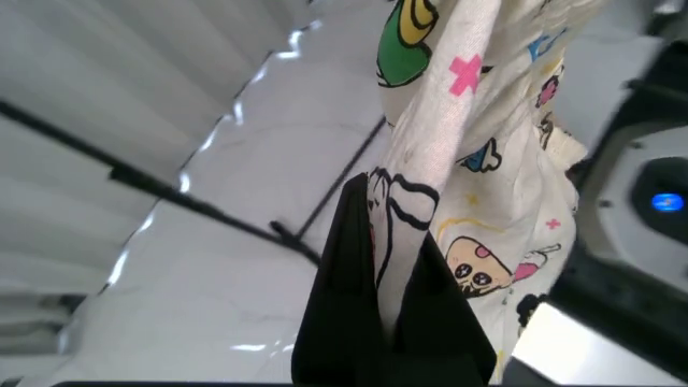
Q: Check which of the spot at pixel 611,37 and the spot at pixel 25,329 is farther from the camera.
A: the spot at pixel 25,329
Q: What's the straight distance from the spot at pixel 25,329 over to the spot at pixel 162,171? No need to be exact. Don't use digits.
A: eighty centimetres
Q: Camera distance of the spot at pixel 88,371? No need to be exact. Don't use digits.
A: one hundred thirty-nine centimetres
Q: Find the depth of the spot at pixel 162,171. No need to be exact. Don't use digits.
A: one hundred fifty-one centimetres
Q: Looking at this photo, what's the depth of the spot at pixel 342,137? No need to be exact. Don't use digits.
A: one hundred thirty-eight centimetres
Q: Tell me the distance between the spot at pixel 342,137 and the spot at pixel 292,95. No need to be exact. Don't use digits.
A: thirty-five centimetres
